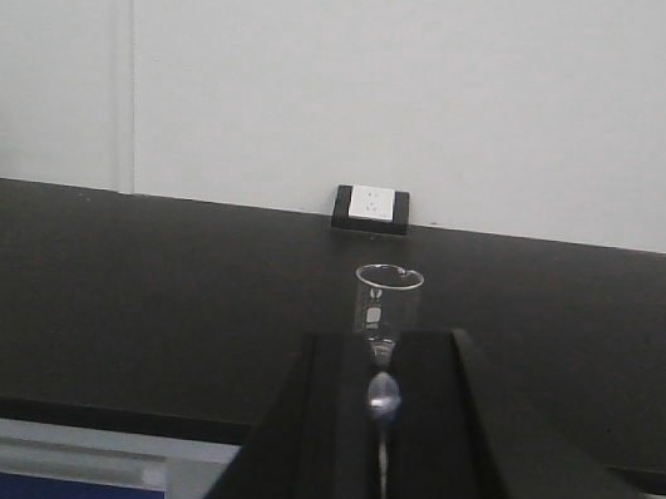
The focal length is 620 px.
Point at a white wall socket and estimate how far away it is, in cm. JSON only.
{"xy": [370, 203], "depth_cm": 121.7}
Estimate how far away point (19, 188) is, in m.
1.220
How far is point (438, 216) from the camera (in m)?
1.268
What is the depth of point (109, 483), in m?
0.632
